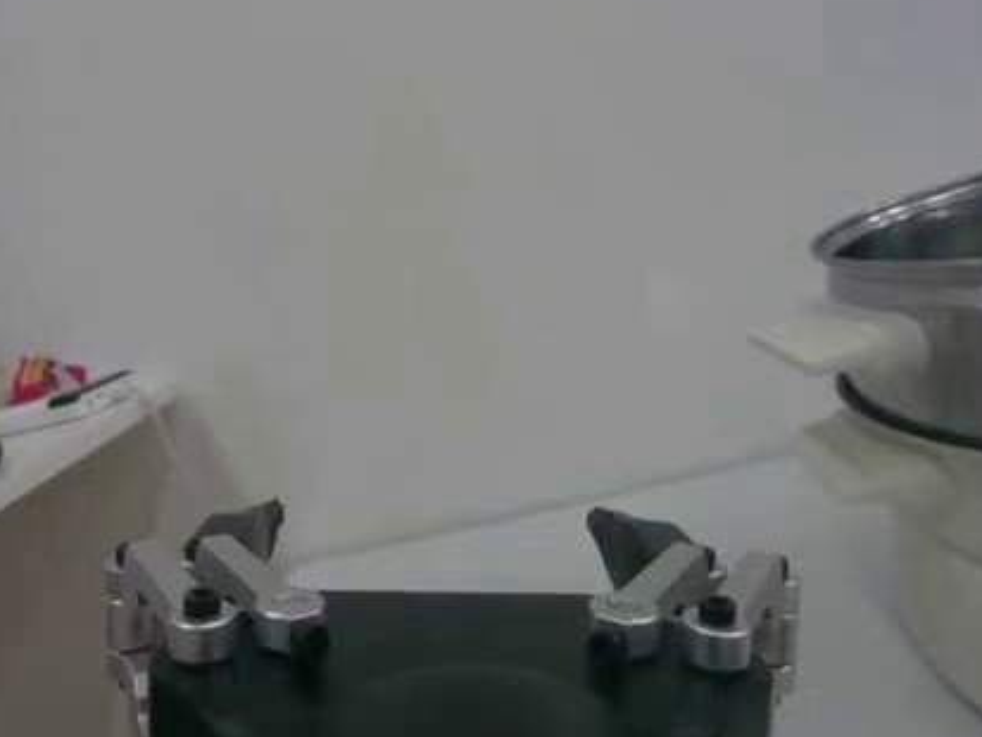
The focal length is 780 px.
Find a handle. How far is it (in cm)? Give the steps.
Pixel: (835, 341)
Edges: (750, 337), (923, 337)
Span in the image = 923 - 750 = 173 px
Actual span ≈ 7.8 cm
Depth = focal length × actual span / span in the image = 780 × 7.8 / 173 = 35.2 cm
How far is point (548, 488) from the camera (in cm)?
71.2
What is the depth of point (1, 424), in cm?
64.9
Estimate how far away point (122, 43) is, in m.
0.683
